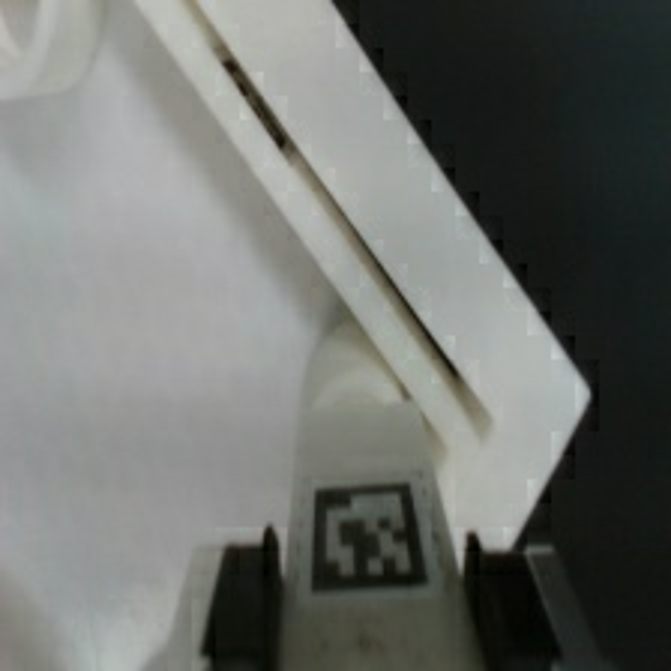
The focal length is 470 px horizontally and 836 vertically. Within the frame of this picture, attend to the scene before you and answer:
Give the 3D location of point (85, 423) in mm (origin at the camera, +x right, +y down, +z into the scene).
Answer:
(-83, 17, 154)

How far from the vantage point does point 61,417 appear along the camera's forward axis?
15.4 cm

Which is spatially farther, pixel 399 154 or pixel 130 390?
pixel 130 390

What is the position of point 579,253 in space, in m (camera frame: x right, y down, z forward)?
(0.077, -0.014, 0.152)

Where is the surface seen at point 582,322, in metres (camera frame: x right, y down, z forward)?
(0.080, -0.001, 0.156)

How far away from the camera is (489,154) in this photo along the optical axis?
14.6cm

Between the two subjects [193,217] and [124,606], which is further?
[124,606]

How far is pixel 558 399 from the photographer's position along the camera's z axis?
0.429ft

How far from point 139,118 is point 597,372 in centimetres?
15.2

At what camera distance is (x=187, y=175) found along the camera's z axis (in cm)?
14.2

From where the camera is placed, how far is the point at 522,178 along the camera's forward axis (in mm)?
147

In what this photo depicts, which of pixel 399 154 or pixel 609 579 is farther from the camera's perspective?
pixel 609 579

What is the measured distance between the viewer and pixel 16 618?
6.53 inches

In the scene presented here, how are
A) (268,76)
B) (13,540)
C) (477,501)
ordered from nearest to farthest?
(268,76) → (477,501) → (13,540)

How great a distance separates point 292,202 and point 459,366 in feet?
0.168

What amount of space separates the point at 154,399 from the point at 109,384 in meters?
0.014

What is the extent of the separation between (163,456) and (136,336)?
0.080 feet

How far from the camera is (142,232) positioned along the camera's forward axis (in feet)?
0.473

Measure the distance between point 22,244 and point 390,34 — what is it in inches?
4.57

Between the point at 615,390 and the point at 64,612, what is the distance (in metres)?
0.195

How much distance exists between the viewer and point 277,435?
0.157m

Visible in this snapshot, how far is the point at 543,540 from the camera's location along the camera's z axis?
0.169 meters

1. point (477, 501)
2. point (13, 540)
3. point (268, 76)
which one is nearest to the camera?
point (268, 76)
